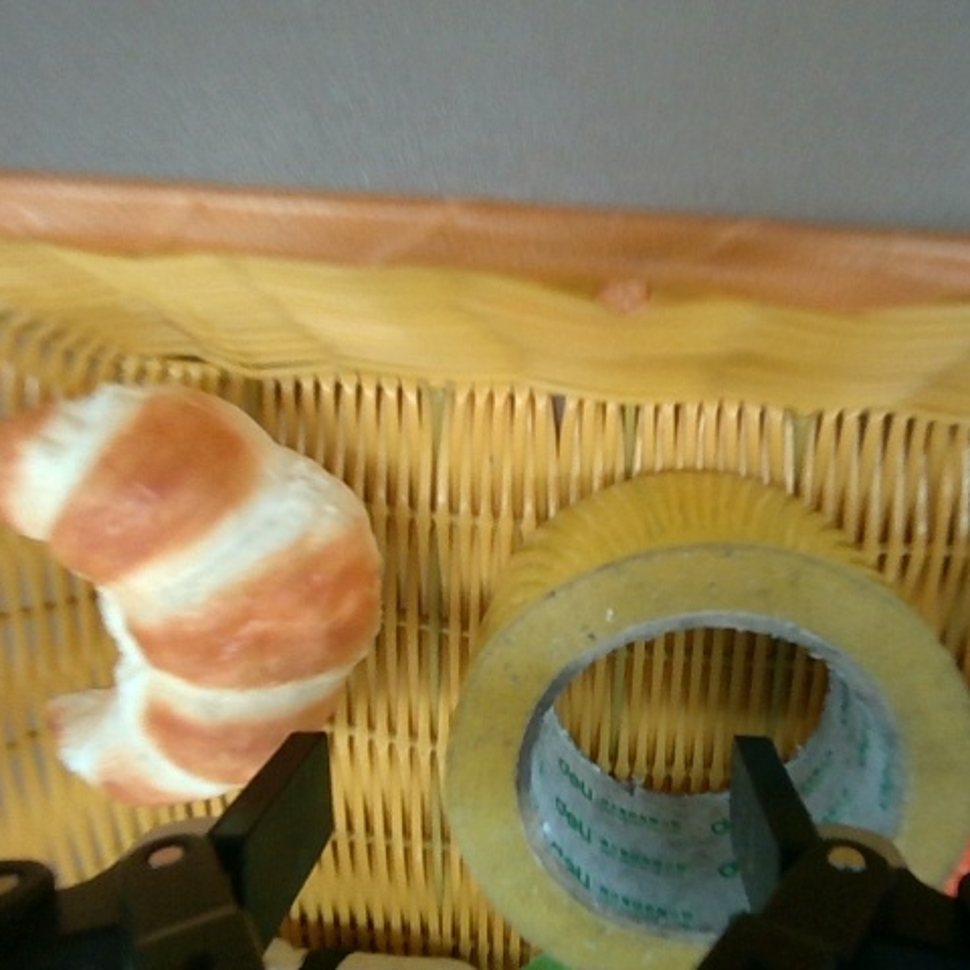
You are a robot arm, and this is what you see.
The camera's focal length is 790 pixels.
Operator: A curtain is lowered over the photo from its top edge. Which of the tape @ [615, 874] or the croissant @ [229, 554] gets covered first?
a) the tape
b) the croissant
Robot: b) the croissant
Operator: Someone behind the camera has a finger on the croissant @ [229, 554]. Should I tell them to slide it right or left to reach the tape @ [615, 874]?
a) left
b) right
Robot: b) right
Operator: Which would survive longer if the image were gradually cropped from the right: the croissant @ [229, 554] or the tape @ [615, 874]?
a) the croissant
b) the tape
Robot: a) the croissant
